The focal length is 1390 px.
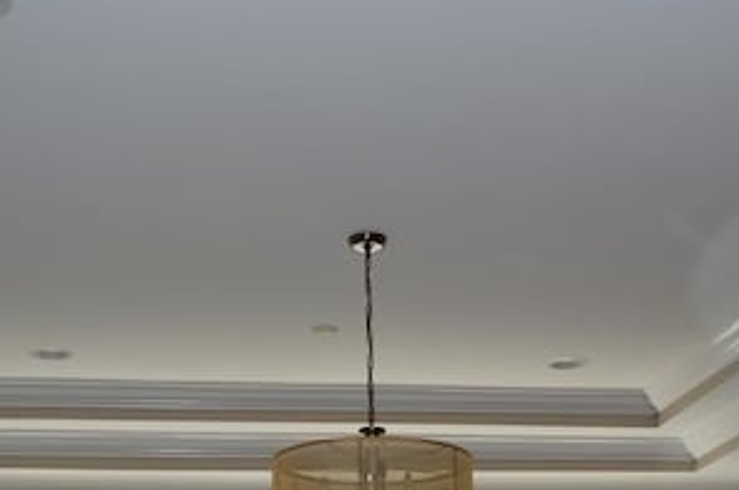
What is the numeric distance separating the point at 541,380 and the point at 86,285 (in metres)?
2.15

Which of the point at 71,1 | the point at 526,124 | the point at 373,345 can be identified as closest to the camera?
the point at 71,1

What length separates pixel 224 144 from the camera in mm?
3745

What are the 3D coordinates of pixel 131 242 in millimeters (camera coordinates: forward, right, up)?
(4378, -742, 6)

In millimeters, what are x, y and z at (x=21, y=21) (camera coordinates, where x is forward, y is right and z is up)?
(3142, -770, 493)

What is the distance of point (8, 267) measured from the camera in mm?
4561

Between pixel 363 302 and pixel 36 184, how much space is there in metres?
1.36

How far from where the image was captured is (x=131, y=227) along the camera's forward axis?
4.27 m

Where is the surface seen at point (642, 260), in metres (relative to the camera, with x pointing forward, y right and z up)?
(4.61, 0.91, -0.05)

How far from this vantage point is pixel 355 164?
12.7ft

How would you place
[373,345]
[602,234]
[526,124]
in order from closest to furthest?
1. [526,124]
2. [602,234]
3. [373,345]

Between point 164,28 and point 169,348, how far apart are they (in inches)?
94.2

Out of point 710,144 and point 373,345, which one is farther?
point 373,345

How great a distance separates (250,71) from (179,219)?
3.12 feet

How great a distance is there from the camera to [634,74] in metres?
3.44

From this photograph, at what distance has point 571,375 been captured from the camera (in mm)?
5884

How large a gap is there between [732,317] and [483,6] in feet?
8.07

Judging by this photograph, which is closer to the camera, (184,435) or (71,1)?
(71,1)

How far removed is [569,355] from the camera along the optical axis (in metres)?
5.60

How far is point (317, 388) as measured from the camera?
5.93 m

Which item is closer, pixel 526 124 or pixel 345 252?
pixel 526 124

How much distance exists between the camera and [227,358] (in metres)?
5.52

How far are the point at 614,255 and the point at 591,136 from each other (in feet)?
2.93
